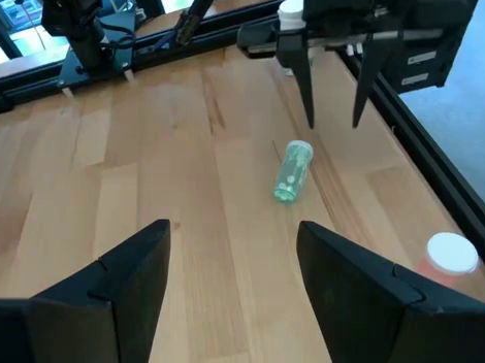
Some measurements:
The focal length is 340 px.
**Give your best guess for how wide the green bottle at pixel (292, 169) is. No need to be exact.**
Around 3 cm.

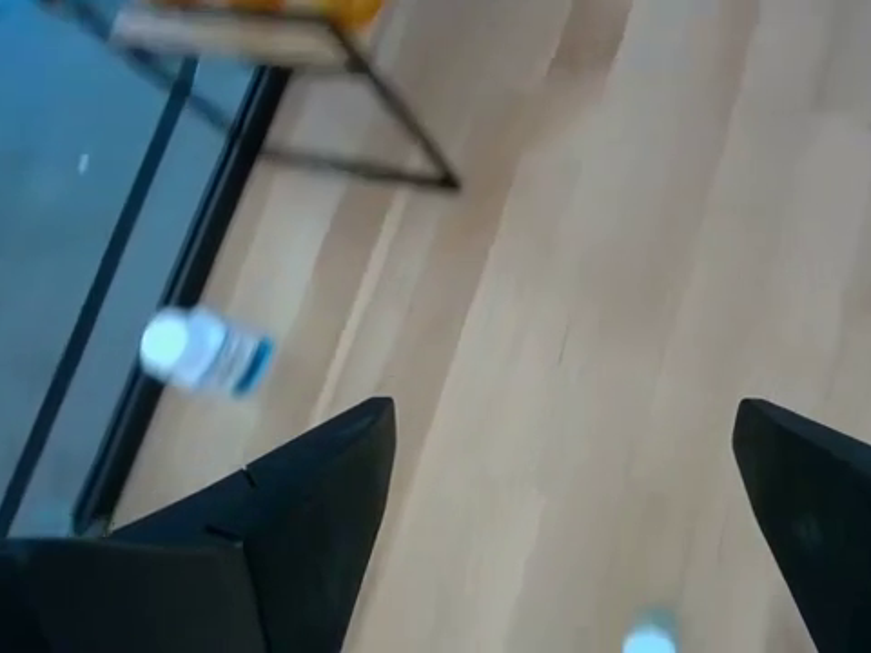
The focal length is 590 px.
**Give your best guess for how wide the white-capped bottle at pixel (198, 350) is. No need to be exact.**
Around 6 cm.

